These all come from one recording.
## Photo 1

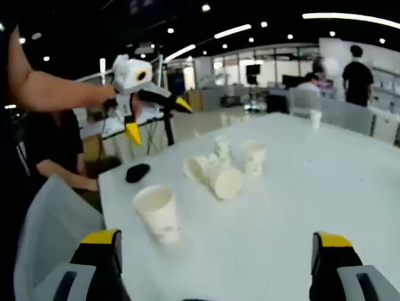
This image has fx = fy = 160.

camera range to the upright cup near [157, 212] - 22.8 centimetres.
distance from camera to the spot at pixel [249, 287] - 16.8 centimetres.
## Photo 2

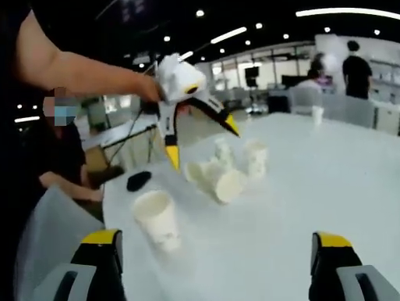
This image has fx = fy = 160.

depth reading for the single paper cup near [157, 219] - 21.6 centimetres.
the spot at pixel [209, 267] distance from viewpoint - 20.7 centimetres.
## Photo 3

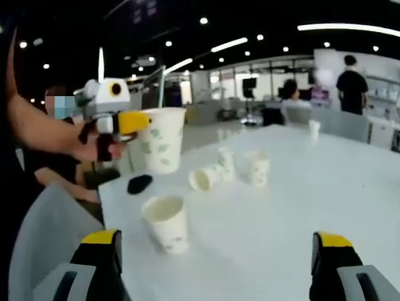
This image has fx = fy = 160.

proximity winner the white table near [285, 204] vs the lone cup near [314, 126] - The white table.
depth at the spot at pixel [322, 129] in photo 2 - 65.0 centimetres.
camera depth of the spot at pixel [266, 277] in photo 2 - 16.6 centimetres.
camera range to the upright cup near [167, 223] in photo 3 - 21.5 centimetres.
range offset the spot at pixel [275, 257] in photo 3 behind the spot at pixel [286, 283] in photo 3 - 5.2 centimetres.
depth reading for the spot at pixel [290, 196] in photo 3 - 35.6 centimetres.
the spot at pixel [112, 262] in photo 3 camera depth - 6.2 centimetres.
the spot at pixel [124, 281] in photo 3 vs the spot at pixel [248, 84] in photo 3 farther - The spot at pixel [248, 84] in photo 3.
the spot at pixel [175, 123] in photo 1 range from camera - 457.0 centimetres.
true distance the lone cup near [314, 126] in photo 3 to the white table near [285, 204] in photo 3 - 67.7 centimetres.
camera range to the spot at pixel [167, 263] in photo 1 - 22.8 centimetres.
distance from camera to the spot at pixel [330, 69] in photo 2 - 193.3 centimetres.
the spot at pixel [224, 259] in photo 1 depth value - 22.2 centimetres.
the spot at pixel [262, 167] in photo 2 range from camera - 39.9 centimetres.
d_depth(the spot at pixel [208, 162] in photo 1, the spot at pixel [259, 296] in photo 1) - 28.5 centimetres.
